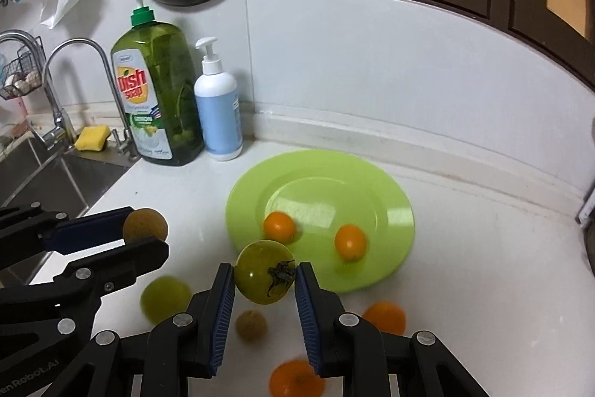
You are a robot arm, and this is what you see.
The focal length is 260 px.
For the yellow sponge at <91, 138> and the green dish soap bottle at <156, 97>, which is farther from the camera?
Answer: the yellow sponge
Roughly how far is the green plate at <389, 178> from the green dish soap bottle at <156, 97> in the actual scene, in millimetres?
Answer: about 330 mm
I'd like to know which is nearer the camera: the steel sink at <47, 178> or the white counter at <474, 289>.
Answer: the white counter
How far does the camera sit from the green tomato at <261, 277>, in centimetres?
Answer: about 11.1 cm
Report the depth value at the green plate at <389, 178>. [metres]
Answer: about 0.322 m
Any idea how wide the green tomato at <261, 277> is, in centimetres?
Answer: about 2.8 cm
